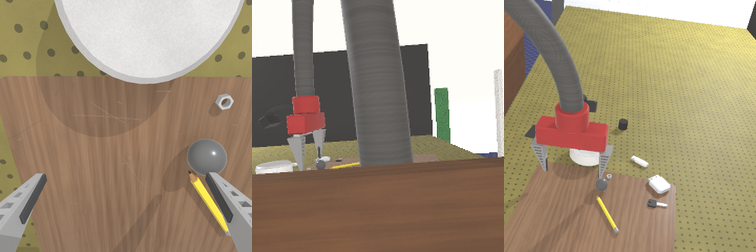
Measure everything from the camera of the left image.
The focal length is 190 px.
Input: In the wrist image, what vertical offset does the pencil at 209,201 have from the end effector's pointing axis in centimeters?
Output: 5 cm down.
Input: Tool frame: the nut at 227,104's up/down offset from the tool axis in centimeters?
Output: 4 cm up.
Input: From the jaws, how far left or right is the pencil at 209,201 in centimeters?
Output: 8 cm right.
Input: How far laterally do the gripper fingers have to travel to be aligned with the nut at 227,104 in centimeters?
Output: 7 cm right.
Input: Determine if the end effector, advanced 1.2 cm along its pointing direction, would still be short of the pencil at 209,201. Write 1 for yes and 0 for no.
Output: 1
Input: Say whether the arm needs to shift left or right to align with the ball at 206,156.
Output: Right.
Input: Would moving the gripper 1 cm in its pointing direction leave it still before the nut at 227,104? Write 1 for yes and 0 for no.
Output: 1
